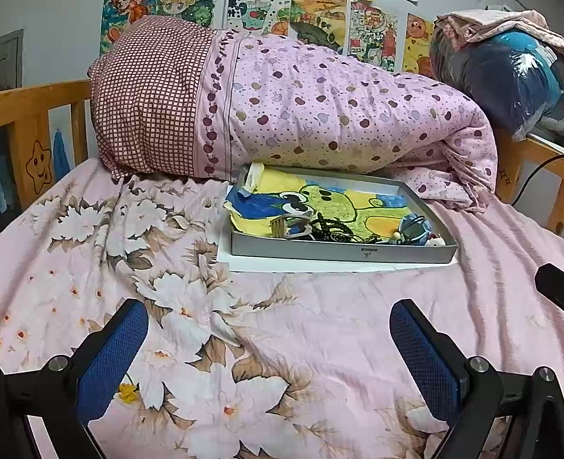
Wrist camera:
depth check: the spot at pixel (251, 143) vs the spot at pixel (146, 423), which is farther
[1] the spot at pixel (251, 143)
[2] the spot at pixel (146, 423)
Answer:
[1] the spot at pixel (251, 143)
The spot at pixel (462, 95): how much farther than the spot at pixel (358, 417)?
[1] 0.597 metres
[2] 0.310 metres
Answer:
[2] 0.310 metres
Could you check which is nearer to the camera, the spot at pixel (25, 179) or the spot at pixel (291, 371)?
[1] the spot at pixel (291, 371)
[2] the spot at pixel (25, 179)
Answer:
[1] the spot at pixel (291, 371)
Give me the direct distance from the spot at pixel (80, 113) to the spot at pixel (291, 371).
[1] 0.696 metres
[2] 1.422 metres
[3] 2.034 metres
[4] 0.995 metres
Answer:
[1] 0.696 metres
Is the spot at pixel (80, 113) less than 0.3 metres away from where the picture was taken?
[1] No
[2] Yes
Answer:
[1] No
